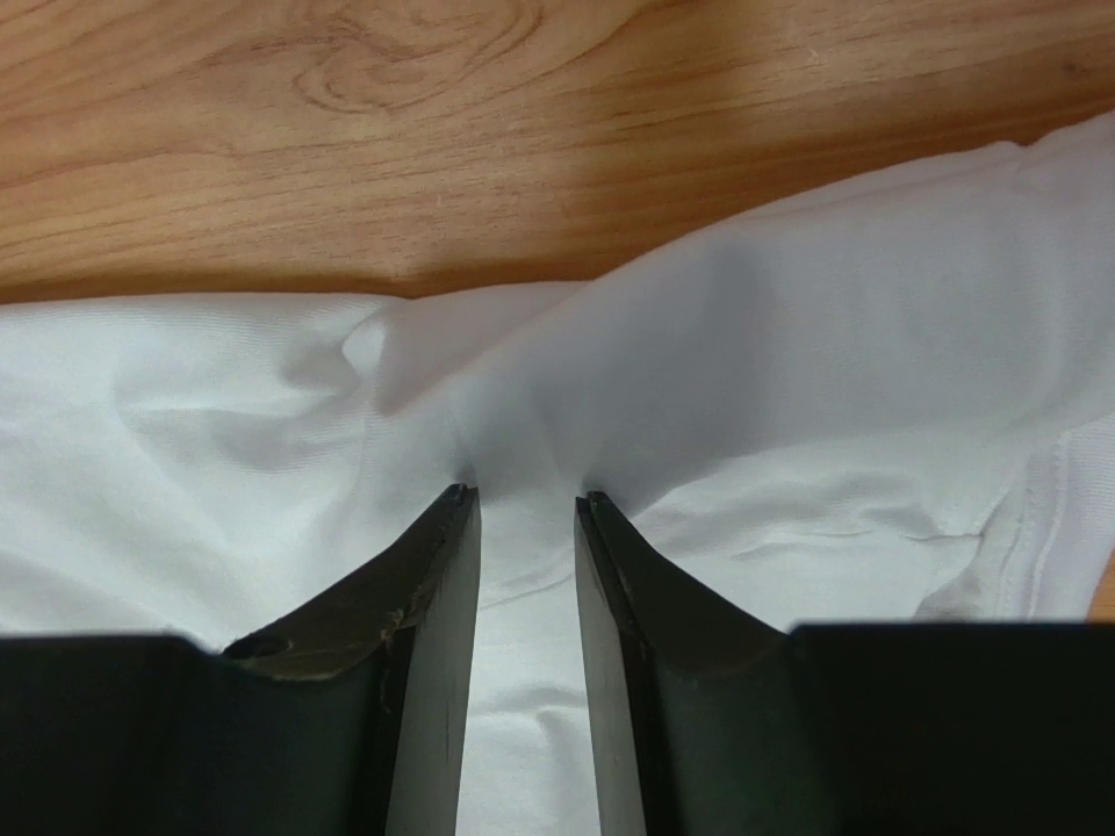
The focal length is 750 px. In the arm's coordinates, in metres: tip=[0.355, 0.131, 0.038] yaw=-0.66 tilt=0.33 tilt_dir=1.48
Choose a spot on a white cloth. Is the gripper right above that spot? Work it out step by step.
White cloth: at (863, 387)
Where the gripper would land: (525, 492)
Gap right in the image ≈ 0.060 m
Gap up in the image ≈ 0.027 m
Image right, in the arm's axes = (cos(yaw), sin(yaw)) = (cos(-0.66), sin(-0.66)) = (0.790, -0.613)
Image up, in the arm's axes = (-sin(yaw), cos(yaw)) = (0.613, 0.790)
Move = gap right × image right + gap up × image up = 0.060 × (0.790, -0.613) + 0.027 × (0.613, 0.790) = (0.064, -0.015) m
New position = tip + move = (0.355, 0.131) + (0.064, -0.015) = (0.419, 0.116) m
Distance to move = √(0.064² + (-0.015)²) = 0.066 m
Lined up (within 0.02 m)? 0.066 ≥ 0.02, so no
